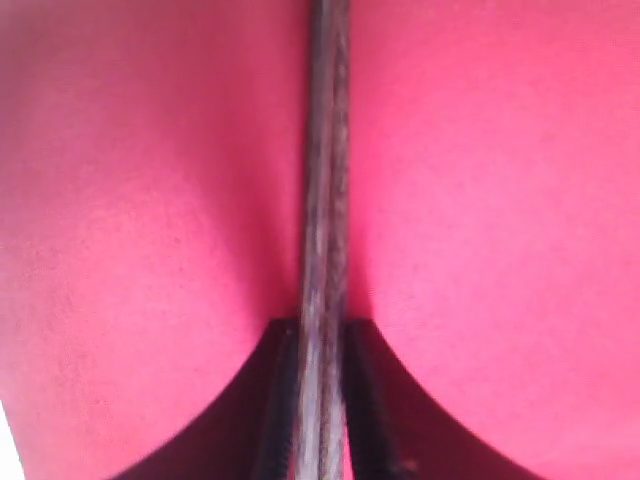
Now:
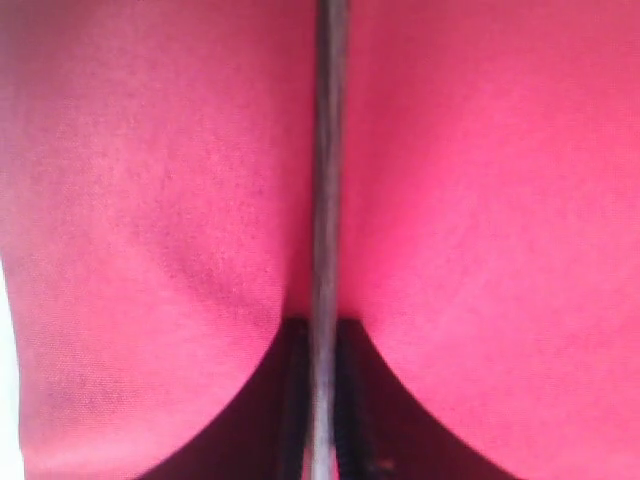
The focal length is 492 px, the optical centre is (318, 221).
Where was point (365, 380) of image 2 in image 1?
on the gripper
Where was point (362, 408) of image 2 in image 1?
on the gripper
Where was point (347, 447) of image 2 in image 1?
on the gripper
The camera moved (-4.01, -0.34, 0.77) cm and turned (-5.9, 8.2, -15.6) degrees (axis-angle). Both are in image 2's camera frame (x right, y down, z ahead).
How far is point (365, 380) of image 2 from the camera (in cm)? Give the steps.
Same point in image 1: it moves with the camera, so can't triangulate
Depth by eye ≈ 8.8 cm
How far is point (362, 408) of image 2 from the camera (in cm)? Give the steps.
Same point in image 1: it moves with the camera, so can't triangulate
Depth by eye ≈ 8.0 cm
